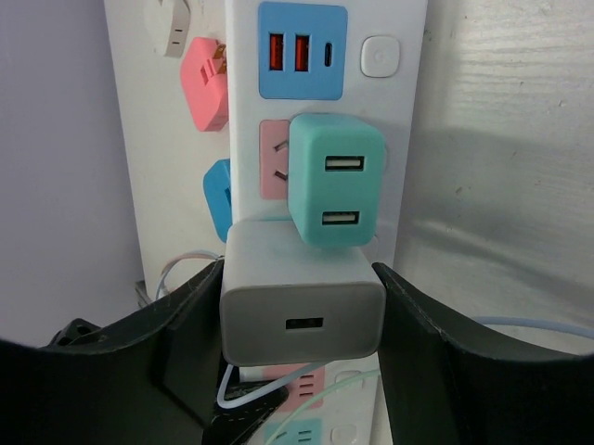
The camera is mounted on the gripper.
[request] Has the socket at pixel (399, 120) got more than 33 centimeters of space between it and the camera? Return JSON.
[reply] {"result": false}
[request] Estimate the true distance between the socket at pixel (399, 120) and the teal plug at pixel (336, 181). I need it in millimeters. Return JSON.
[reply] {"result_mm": 58}
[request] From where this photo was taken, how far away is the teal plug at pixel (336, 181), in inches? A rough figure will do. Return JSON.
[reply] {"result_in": 4}
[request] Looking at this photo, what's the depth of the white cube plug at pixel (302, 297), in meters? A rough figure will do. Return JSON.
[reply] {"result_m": 0.11}
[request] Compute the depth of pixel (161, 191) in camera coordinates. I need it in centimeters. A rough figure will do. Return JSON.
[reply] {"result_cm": 47}
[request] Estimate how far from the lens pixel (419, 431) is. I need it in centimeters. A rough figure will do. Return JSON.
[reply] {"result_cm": 8}
